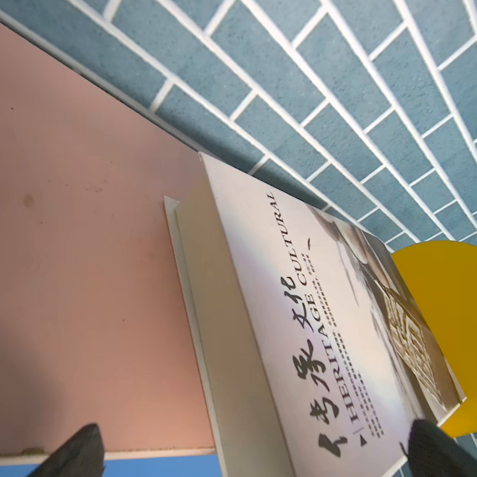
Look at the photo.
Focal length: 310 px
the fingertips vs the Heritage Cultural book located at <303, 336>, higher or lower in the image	lower
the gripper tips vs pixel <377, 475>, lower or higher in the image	higher
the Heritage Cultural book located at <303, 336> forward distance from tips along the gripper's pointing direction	66 mm
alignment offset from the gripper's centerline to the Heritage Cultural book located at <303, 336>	right: 27 mm / down: 21 mm
